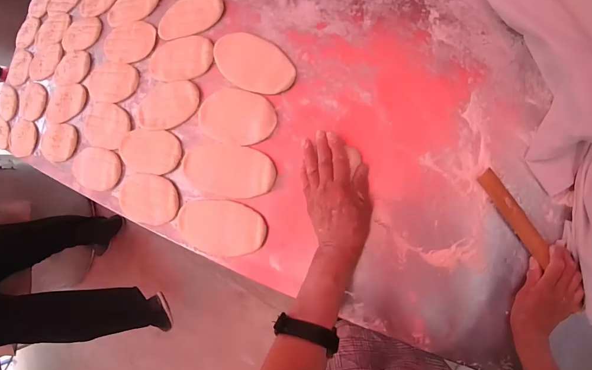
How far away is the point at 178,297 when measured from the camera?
1.518 metres

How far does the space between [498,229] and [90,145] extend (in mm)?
718

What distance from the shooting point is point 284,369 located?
12.86 inches

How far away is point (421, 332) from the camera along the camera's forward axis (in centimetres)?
44.8

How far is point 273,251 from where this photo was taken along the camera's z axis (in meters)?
0.512

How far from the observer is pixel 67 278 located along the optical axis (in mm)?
1564

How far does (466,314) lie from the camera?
1.435 feet

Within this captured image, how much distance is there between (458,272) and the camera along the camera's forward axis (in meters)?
0.444

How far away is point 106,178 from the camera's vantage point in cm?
61.3

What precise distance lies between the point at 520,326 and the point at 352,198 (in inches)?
10.96

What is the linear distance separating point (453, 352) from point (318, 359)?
8.90 inches

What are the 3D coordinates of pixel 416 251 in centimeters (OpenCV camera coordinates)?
(16.0, 8.6, 45.9)

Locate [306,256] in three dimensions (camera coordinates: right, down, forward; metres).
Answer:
(0.014, 0.098, 0.497)

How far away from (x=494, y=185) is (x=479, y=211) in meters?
0.043

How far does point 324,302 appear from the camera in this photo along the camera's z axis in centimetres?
38.4

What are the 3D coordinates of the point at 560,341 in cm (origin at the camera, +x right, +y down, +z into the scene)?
(38.7, 21.6, 38.9)
